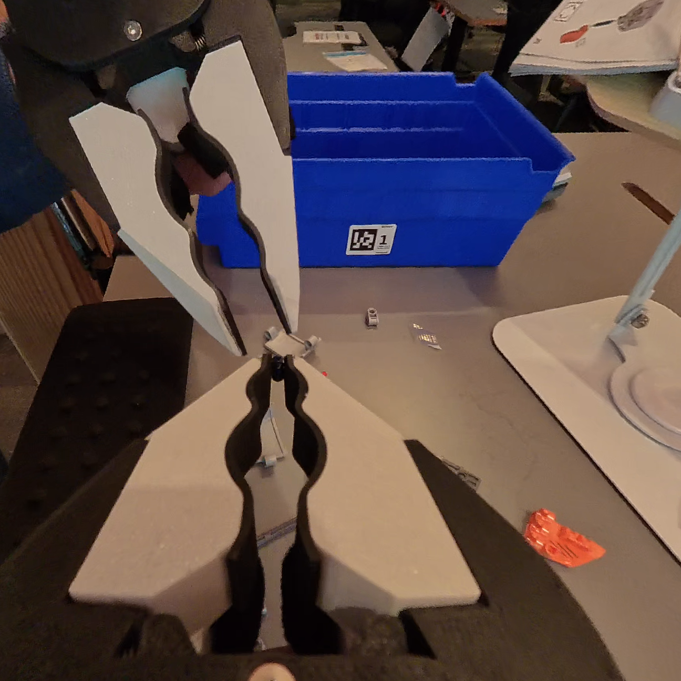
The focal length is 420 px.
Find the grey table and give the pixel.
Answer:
(455, 413)

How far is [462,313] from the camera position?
0.390 meters

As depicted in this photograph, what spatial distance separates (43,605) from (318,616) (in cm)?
18.2

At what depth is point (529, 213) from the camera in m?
0.403

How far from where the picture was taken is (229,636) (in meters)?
0.184

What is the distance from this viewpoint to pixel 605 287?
0.439 m

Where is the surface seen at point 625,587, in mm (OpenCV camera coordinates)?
(149, 134, 234)

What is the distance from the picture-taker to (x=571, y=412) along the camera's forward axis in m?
0.317

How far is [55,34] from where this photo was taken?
0.473 feet

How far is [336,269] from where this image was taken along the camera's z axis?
41.9 cm

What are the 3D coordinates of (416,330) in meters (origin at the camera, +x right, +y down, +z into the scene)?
(0.059, -0.004, 0.369)

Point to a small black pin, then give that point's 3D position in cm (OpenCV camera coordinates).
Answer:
[278, 371], at (-2.1, 1.1, 13.2)

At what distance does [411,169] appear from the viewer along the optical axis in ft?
1.164

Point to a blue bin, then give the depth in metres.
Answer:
[400,168], 0.352 metres

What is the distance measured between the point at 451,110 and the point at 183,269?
18.38 inches
